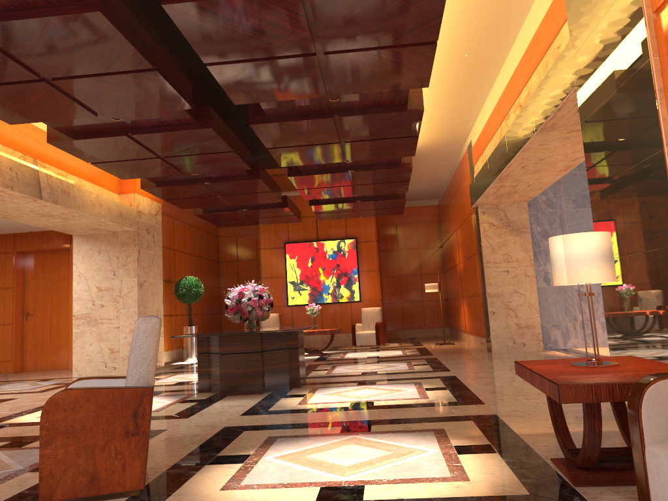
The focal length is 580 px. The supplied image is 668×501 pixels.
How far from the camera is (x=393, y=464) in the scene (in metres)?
3.45

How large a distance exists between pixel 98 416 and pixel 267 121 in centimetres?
474

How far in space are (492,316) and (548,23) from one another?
601cm

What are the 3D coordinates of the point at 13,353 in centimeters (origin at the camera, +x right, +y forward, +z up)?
(-701, 1264, -275)

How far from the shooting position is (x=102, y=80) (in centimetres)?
563

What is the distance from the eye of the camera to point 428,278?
17.6 metres

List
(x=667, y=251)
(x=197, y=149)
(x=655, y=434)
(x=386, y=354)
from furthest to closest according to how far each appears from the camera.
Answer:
1. (x=386, y=354)
2. (x=197, y=149)
3. (x=667, y=251)
4. (x=655, y=434)

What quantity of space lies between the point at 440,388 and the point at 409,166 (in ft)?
14.6

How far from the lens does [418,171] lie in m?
14.1

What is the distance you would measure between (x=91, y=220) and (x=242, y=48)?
243 inches

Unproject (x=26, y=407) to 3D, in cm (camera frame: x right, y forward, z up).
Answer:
(-373, 700, -218)

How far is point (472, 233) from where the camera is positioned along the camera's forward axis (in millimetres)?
11455

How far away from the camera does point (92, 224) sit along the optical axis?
10379 mm

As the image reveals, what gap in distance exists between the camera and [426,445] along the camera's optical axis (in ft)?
12.6

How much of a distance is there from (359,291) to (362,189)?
4.70 meters

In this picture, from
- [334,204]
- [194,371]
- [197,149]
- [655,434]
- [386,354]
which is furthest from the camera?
[334,204]

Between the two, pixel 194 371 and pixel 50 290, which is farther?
pixel 50 290

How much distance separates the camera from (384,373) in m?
8.30

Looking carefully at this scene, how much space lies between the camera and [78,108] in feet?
20.7

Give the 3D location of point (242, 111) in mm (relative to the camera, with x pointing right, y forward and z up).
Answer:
(-1454, 9237, 1846)

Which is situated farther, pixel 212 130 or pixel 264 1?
pixel 212 130

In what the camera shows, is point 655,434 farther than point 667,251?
No

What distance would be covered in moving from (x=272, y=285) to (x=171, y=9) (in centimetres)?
1179
